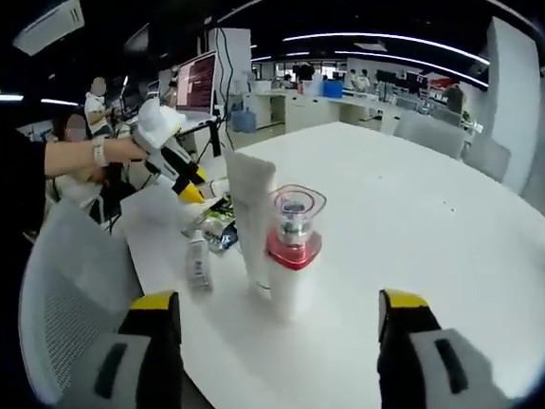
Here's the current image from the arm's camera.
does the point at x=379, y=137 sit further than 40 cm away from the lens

Yes

